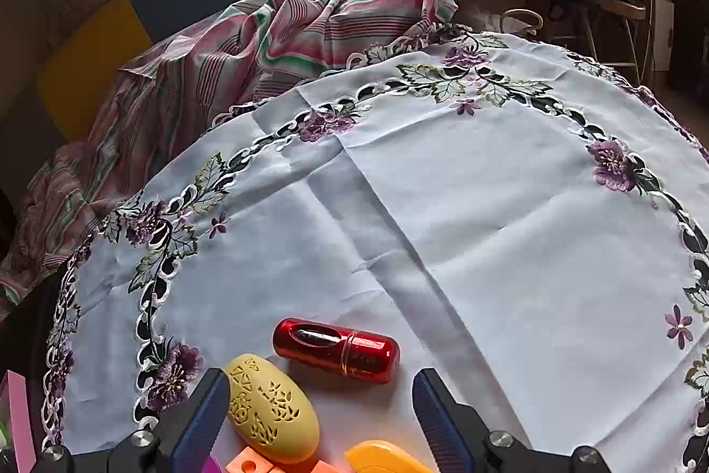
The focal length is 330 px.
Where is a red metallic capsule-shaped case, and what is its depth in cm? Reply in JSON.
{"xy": [361, 355], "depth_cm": 16.3}
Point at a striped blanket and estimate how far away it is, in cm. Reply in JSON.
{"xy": [299, 29], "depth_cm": 36.0}
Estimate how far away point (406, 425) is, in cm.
15.7
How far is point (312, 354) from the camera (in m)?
0.178
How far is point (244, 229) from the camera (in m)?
0.277
